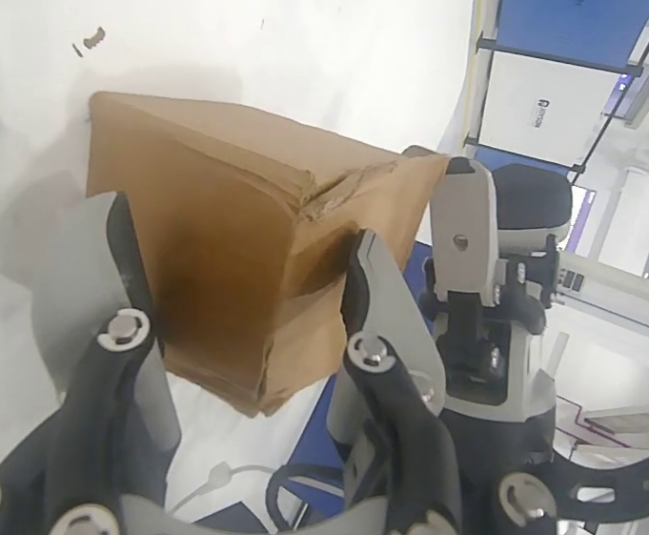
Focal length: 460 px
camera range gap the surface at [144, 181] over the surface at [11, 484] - 5.0 centimeters
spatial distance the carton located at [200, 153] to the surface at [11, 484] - 7.4 centimeters
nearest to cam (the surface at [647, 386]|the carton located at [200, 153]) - the carton located at [200, 153]
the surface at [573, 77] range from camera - 384.3 centimeters
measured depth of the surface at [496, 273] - 18.2 centimeters
